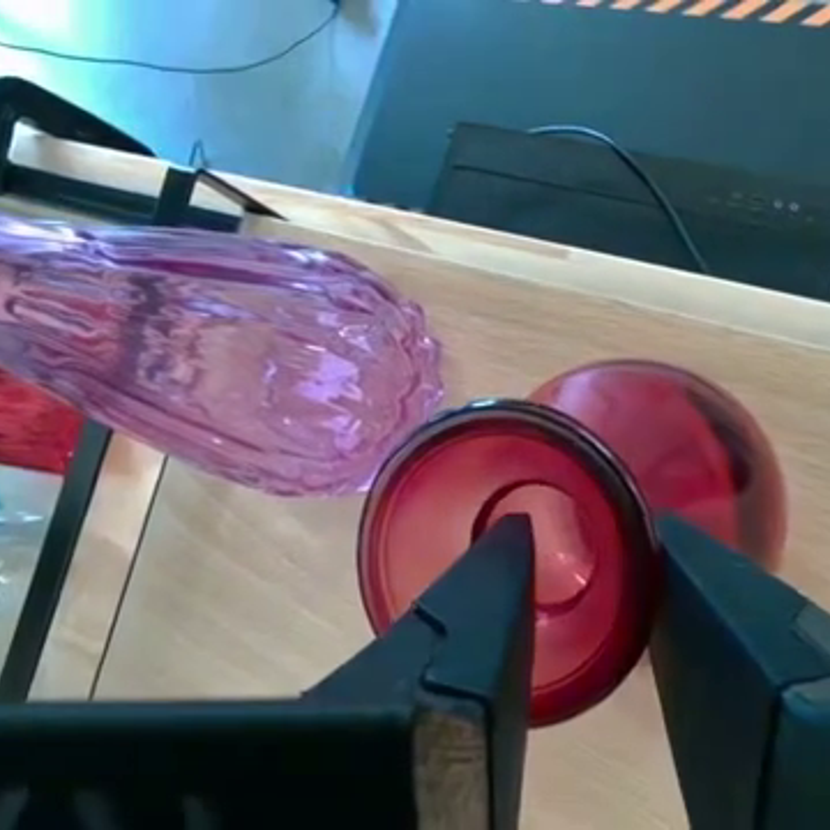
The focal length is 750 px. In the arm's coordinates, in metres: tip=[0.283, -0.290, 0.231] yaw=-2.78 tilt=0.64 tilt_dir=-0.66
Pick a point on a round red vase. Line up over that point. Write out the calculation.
Round red vase: at (577, 547)
Spot straight below the gripper: (590, 541)
Error right in the image ≈ 0.000 m
Error up in the image ≈ -0.001 m
Image right, in the arm's axes = (cos(yaw), sin(yaw)) = (cos(-2.78), sin(-2.78)) = (-0.935, -0.354)
Image up, in the arm's axes = (-sin(yaw), cos(yaw)) = (0.354, -0.935)
Move = error right × image right + error up × image up = 0.000 × (-0.935, -0.354) + (-0.001) × (0.354, -0.935) = (0.000, 0.001) m
New position = tip + move = (0.283, -0.290) + (0.000, 0.001) = (0.283, -0.289) m
Distance to move = √(0.000² + 0.001²) = 0.001 m
Lined up before moving (within 0.02 m)? 0.001 < 0.02, so yes
